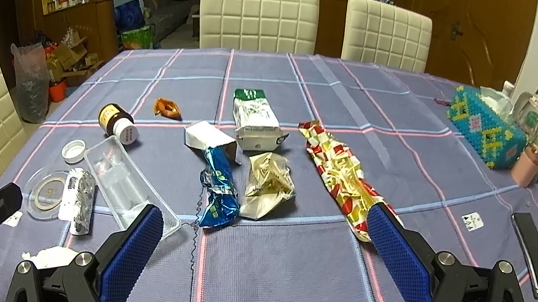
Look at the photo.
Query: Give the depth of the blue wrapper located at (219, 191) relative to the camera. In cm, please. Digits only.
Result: 23.7
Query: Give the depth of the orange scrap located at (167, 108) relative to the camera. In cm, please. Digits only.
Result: 38.9
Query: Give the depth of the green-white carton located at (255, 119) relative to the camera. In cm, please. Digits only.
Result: 32.5
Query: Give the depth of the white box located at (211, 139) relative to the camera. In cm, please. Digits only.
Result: 28.6
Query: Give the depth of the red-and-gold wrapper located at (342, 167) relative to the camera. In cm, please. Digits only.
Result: 30.6
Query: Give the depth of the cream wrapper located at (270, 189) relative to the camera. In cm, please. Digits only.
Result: 24.9
